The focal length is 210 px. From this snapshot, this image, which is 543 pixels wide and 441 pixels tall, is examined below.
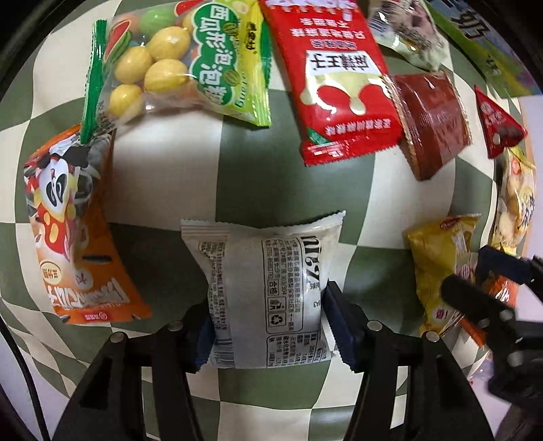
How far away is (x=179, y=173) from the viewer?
0.09 metres

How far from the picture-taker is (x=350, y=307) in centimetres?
8.2

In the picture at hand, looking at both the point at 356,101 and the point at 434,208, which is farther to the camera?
the point at 434,208

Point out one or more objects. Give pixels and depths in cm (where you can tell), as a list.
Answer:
- green candy bag (176,64): 5.7 cm
- red packet (336,78)
- white snack packet (268,292): 8.3 cm
- orange panda bag (71,237)

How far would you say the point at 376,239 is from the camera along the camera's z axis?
10.2 cm

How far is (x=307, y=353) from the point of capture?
0.09 metres

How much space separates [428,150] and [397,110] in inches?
1.11

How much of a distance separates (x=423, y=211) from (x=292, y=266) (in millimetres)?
86

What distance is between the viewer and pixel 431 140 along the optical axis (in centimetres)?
7.9

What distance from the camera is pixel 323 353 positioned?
0.09m

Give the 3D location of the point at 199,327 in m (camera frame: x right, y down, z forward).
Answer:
(-0.029, 0.038, 0.071)

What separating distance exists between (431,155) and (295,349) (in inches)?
4.89

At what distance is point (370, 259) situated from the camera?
10.5 cm

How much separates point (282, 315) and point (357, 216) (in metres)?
0.06

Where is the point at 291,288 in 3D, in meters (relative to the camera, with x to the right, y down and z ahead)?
(0.007, 0.024, 0.084)

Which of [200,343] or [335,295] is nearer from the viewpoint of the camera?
[200,343]

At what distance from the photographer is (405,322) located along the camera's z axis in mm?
118

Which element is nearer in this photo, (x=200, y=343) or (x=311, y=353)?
(x=200, y=343)
